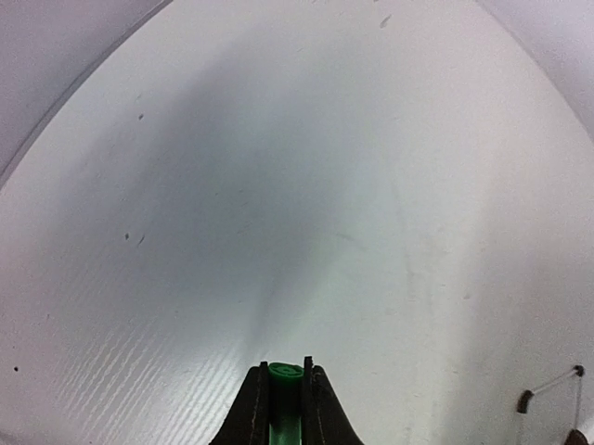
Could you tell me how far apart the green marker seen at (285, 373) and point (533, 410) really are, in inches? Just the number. 14.2
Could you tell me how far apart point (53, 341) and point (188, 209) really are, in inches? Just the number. 5.0
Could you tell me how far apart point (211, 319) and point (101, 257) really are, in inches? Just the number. 3.1
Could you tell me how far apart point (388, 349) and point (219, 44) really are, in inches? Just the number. 10.1
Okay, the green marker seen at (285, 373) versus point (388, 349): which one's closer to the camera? green marker seen at (285, 373)
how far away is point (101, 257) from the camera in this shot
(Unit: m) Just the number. 0.170
